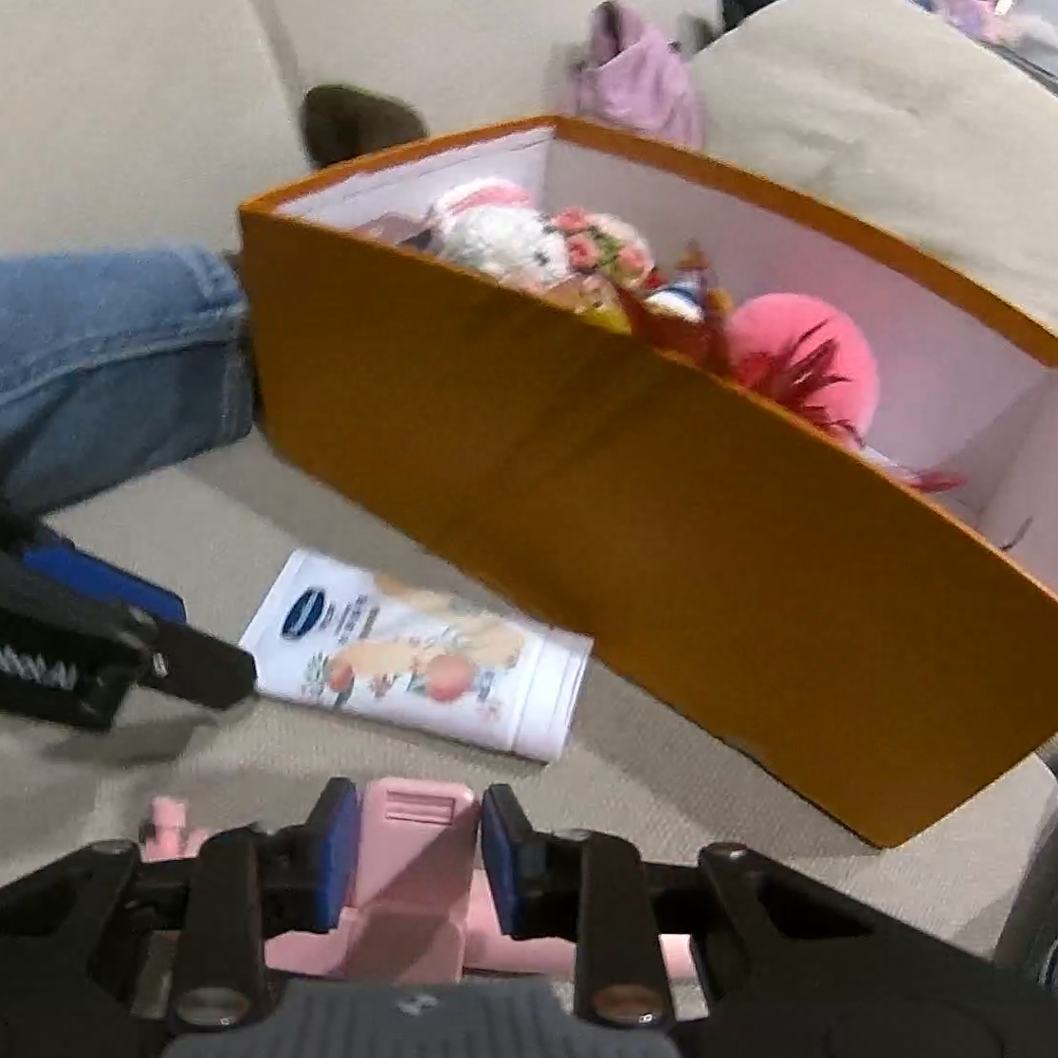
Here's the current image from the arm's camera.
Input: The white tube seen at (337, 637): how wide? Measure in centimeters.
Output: 4.5
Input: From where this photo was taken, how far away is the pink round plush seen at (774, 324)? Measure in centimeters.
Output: 26.3
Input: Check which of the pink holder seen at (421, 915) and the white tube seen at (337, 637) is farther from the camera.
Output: white tube
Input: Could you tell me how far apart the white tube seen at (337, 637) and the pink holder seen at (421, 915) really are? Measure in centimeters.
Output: 11.0
